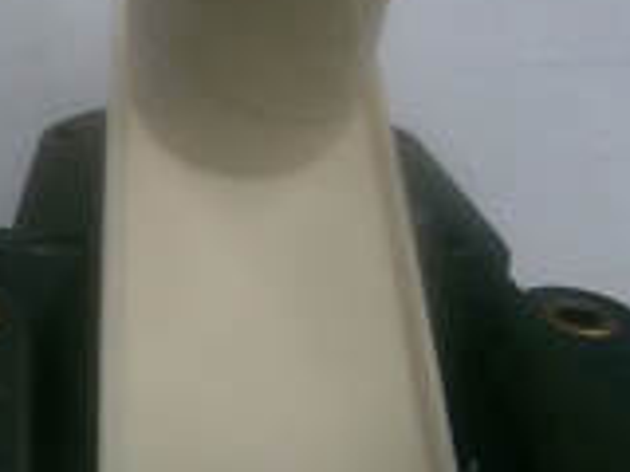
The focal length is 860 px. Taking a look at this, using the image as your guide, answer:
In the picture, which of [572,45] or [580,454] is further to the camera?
[572,45]

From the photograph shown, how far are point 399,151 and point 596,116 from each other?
0.15 m

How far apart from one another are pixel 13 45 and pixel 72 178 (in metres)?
0.10

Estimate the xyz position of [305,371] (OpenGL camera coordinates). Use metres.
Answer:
(-0.001, -0.012, -0.077)

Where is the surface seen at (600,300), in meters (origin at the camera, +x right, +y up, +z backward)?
(0.024, -0.005, -0.082)

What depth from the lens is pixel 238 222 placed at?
8.4cm

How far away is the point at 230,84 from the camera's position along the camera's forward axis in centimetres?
8.1

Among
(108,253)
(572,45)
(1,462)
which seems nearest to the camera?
(1,462)

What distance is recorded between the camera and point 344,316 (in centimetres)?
8.1

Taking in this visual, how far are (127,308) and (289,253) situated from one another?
0.054 ft

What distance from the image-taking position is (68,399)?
7.7 centimetres

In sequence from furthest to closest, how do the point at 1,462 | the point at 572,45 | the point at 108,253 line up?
the point at 572,45, the point at 108,253, the point at 1,462

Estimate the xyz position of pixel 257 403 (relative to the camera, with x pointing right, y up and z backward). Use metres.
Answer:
(-0.005, -0.014, -0.075)

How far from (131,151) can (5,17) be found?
116 millimetres

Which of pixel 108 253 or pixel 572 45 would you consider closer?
pixel 108 253

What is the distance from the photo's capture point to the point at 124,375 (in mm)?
74

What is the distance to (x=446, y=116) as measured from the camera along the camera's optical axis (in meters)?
0.22

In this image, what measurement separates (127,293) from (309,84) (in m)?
0.03

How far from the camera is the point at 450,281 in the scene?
0.286ft

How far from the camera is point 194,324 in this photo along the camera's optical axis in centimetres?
7.8

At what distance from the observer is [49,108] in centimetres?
17.4
